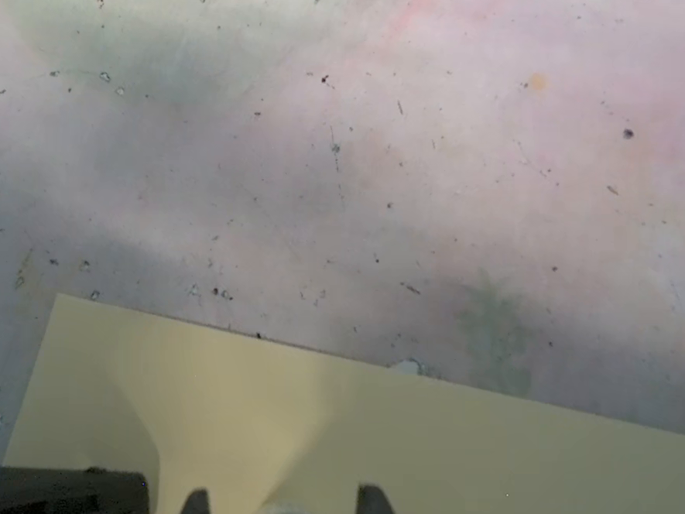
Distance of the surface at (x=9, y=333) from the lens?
164 millimeters.
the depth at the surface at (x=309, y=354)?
164 millimeters.
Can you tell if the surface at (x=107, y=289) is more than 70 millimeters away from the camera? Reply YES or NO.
YES.
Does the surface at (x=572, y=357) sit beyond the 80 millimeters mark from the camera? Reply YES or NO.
YES.
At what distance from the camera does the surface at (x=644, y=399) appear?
163 millimeters.
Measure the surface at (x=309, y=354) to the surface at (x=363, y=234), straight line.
40 millimeters.
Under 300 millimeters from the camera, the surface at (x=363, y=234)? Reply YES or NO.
YES.
